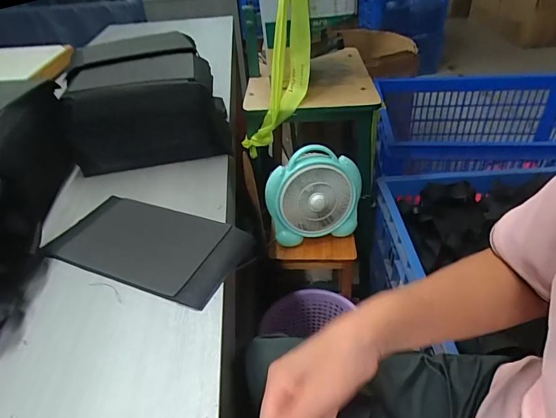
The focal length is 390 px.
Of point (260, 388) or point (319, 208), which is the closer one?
point (260, 388)

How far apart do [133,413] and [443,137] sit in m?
1.78

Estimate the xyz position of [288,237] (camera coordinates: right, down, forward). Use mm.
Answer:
(27, 71, 979)

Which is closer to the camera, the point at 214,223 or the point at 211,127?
the point at 214,223

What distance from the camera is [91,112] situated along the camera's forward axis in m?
0.68

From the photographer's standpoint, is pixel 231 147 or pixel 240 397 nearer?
pixel 240 397

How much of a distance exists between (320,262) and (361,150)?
0.52m

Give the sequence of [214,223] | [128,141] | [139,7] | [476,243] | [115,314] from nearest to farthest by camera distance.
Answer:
[115,314] < [214,223] < [128,141] < [476,243] < [139,7]

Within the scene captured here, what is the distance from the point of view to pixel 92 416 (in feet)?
1.30

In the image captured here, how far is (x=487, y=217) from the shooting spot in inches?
39.51

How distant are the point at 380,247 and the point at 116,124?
834mm

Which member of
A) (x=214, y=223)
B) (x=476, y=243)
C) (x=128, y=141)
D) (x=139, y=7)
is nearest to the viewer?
(x=214, y=223)

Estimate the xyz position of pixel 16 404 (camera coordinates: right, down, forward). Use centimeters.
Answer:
(-27.5, 20.6, 40.7)

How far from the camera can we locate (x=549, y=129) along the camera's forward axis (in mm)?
1663

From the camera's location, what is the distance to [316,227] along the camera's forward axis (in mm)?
1014

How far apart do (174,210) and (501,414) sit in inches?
20.28

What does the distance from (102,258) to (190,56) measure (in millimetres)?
450

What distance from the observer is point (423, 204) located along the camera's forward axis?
1071 millimetres

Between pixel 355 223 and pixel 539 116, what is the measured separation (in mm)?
1241

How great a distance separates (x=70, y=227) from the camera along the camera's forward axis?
24.88 inches

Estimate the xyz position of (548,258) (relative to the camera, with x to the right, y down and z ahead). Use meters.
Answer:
(0.210, 0.038, 0.299)

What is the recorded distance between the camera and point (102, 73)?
74.5 cm

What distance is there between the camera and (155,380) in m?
0.42
